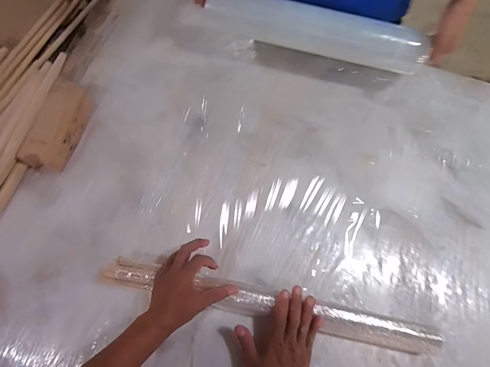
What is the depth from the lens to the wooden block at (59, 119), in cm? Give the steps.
Opposite edges: (80, 85), (36, 168)
Real size across the line of sight ≈ 21.5 cm
Size in the image = √((80 − 36)² + (168 − 85)²) = 94 px
Focal length ≈ 290 px
Depth = focal length × real size ÷ size in the image = 290 × 21.5 ÷ 94 = 66.3 cm
